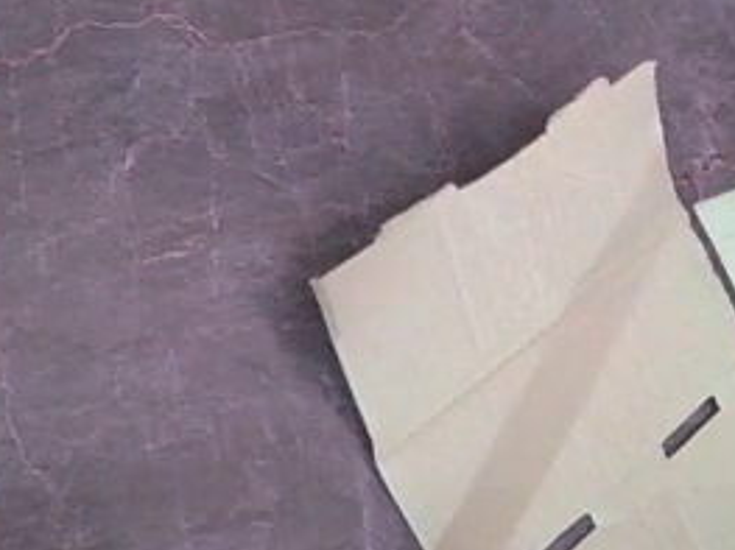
Tell me the distance from the camera to the point at column 546, row 392. A rough figure will do.
24 cm

How do the point at column 515, row 395 and the point at column 174, row 436 compare, which is closer to the camera?
The point at column 174, row 436

At what distance from the camera does the point at column 1, row 182 appear? A rough figure will do.
19 cm

Depth estimate for the point at column 361, row 375, please. A rough figure will do.
22 cm

Estimate how far from the lens the point at column 183, row 96 is. A rough figure will do.
21 cm

Looking at this photo, what's the depth of the point at column 686, row 104? A rough figure will do.
27 cm

How much is the distance from the point at column 174, row 436 to the point at column 515, row 395? A rough figure will do.
8 cm

Tell me how far it is between the point at column 686, row 104 and the point at column 546, row 392. A rough figure will do.
8 cm

